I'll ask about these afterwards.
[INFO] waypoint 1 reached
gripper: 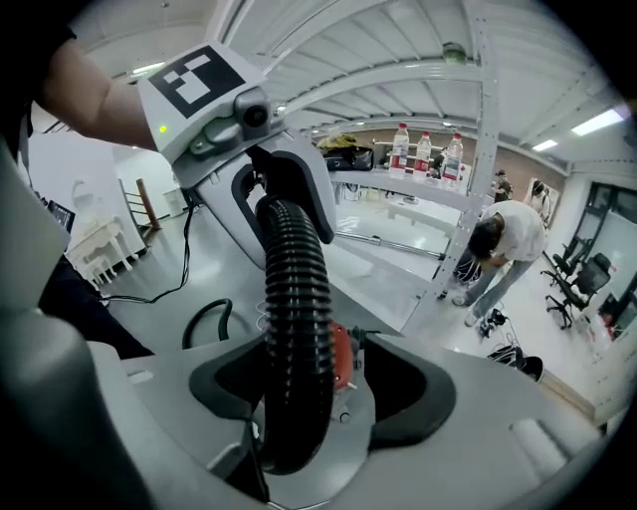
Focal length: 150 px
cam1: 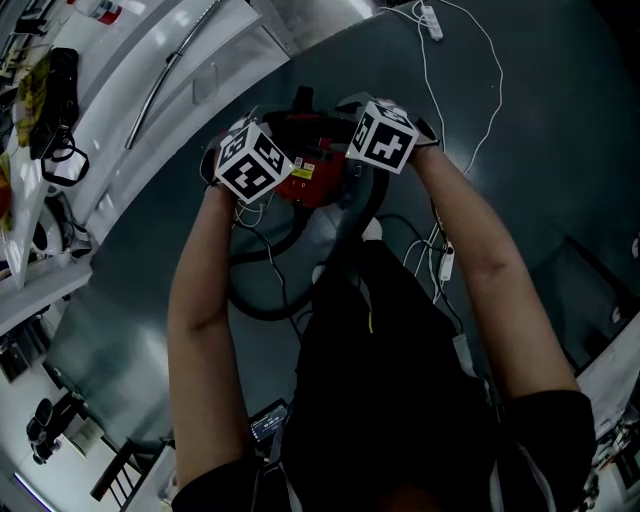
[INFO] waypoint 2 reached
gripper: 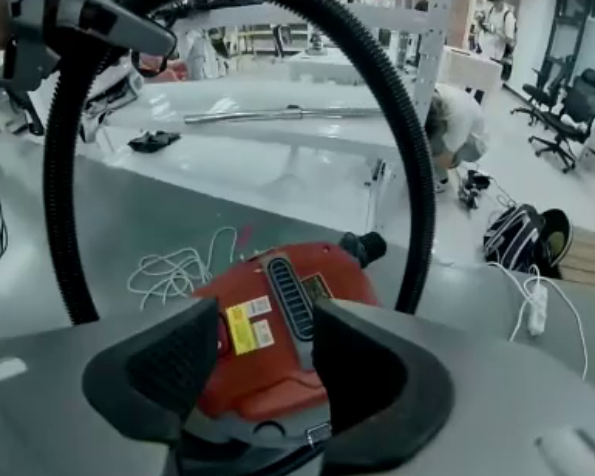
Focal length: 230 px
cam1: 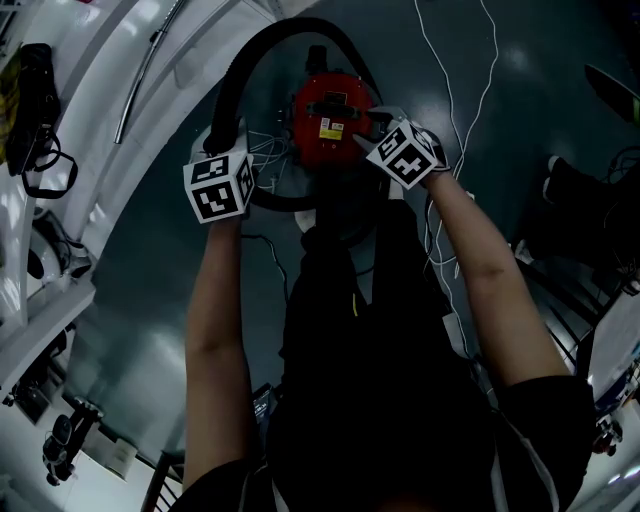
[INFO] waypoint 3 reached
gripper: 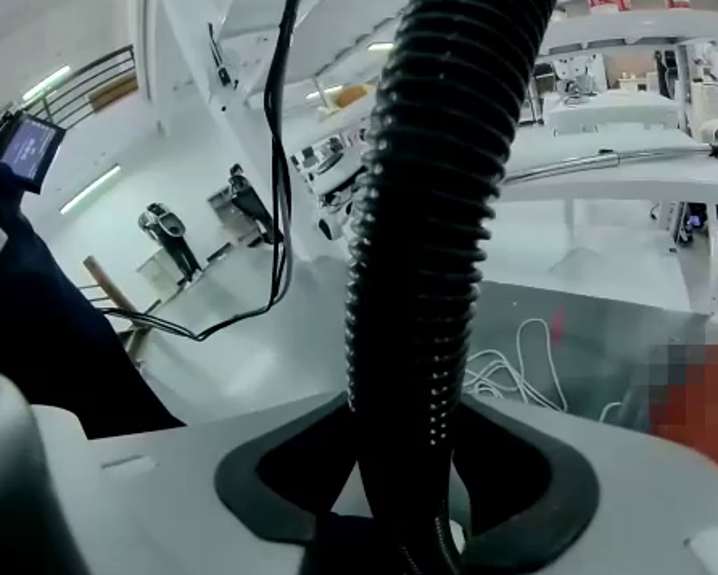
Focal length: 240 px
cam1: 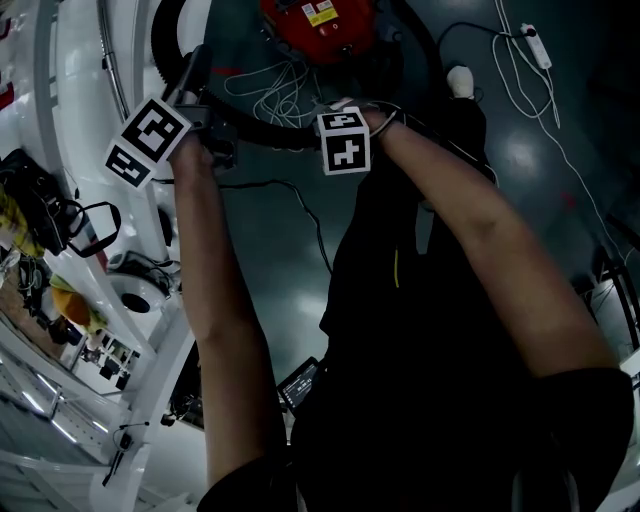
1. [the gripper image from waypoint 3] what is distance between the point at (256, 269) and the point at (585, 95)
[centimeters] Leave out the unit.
285.0
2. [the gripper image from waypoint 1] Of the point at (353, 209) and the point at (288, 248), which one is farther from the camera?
point at (353, 209)
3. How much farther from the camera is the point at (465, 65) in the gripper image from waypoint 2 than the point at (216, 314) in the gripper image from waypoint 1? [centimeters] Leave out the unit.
77.7
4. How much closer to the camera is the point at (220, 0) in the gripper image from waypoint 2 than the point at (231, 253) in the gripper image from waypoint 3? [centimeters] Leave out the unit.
359.0
